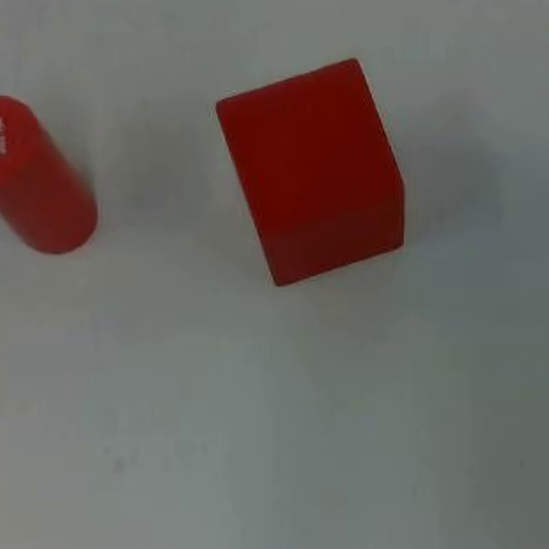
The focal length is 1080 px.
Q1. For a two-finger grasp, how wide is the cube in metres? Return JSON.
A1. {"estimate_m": 0.048}

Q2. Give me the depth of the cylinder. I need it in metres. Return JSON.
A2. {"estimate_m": 0.332}

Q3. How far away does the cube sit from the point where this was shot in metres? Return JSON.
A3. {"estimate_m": 0.336}

